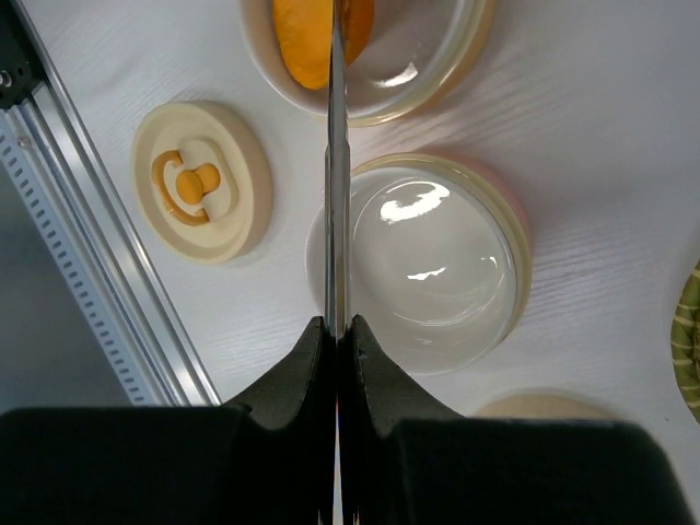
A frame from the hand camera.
Is the orange ball at [306, 39] set back farther from the camera than the spot at [214, 148]? No
Is the orange knob at [202, 181] set back farther from the camera than the spot at [308, 26]? Yes
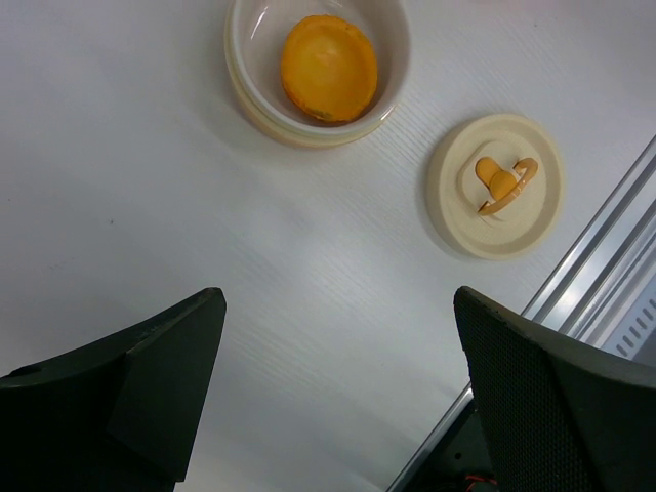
Is the ball at [328, 68] set back farther from the camera than the orange handle at [521, 185]? No
Is the spot at [42, 85] set back farther from the camera than the spot at [163, 338]? Yes
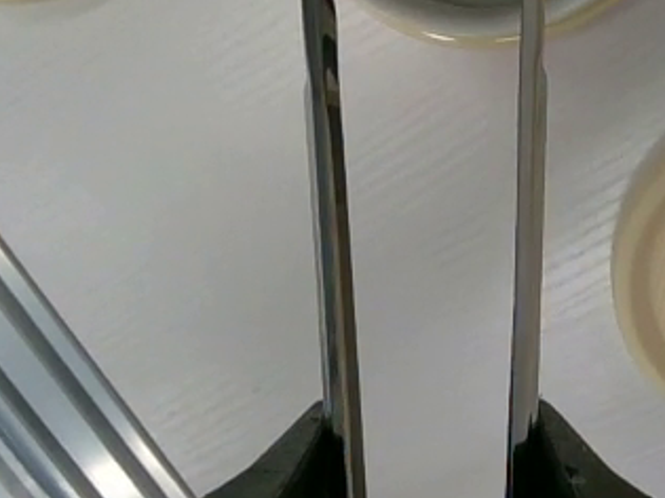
Is the spot at [558, 184] set back farther from the camera than the spot at [115, 275]? No
Is the spot at [459, 13] set back farther from the camera than the spot at [222, 214]? No
